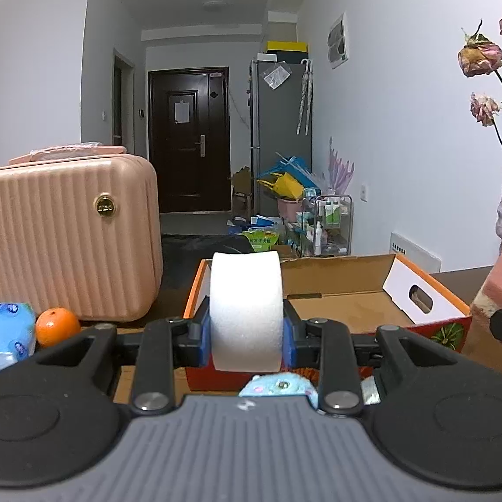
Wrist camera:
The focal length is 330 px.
The horizontal direction the pink suitcase @ (66,232) must move in the image to reach the red cardboard box @ (372,292) is right.
The horizontal direction the red cardboard box @ (372,292) must move in the image to reach the white foam block @ (245,284) is left.
Pushing the white foam block @ (245,284) to the pink suitcase @ (66,232) moves it, in depth from the camera, farther
versus the white foam block @ (245,284), the red cardboard box @ (372,292) in camera depth: farther
